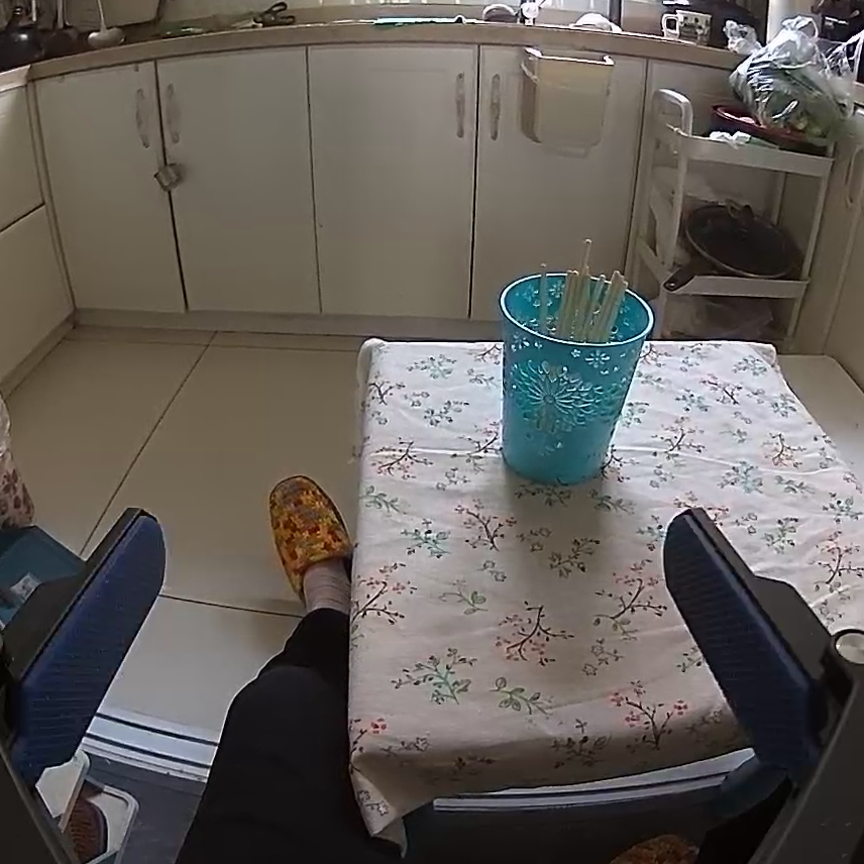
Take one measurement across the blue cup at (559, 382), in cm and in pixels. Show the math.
Physical span: about 10.8 cm
Endpoints: (502, 373), (627, 393)
Span in pixels = sqrt((627 - 502)^2 + (393 - 373)^2) = 127 px
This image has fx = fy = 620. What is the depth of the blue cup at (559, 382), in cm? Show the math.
Depth = focal length * physical span / span in pixels = 620 * 10.8 / 127 = 52.7 cm
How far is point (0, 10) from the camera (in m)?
1.488
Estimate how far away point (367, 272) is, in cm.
151.6
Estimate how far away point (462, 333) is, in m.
1.585
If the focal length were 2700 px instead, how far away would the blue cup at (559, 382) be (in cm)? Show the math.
Depth = focal length * physical span / span in pixels = 2700 * 10.8 / 127 = 229.6 cm
